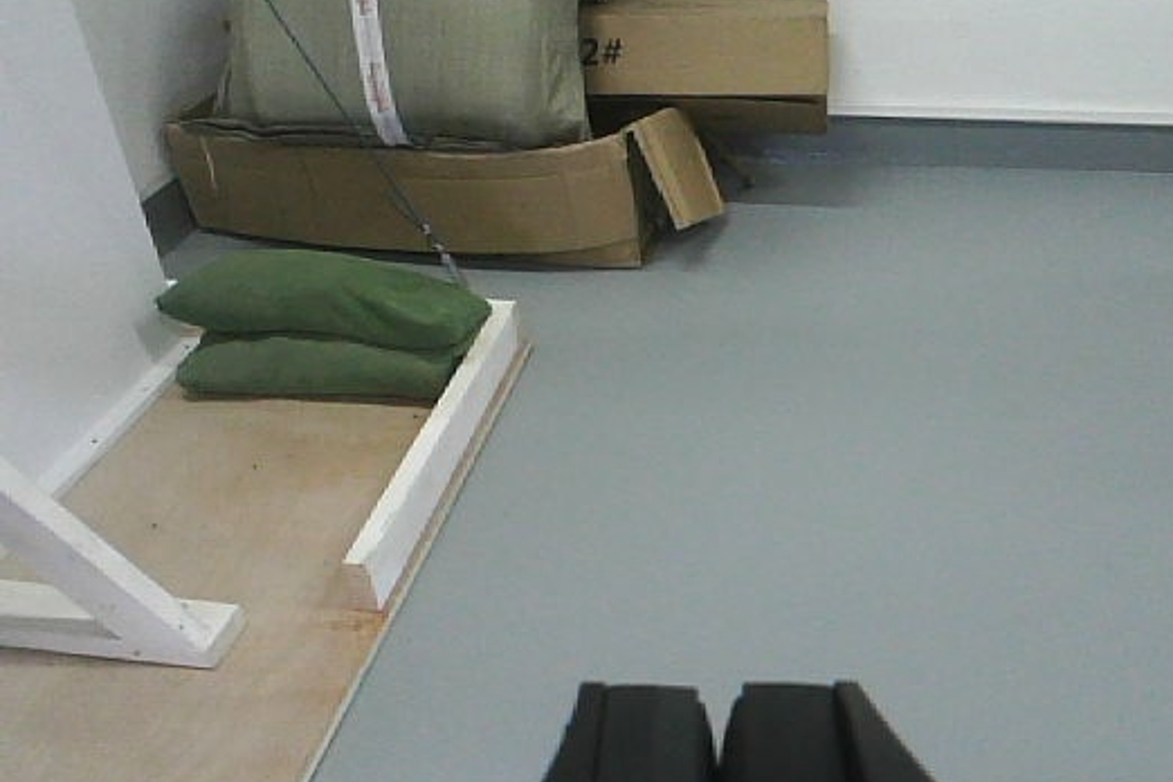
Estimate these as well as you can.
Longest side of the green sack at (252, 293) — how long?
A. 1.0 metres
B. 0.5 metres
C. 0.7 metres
B

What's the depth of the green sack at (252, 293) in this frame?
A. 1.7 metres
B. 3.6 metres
A

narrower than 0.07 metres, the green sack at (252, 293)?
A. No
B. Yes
A

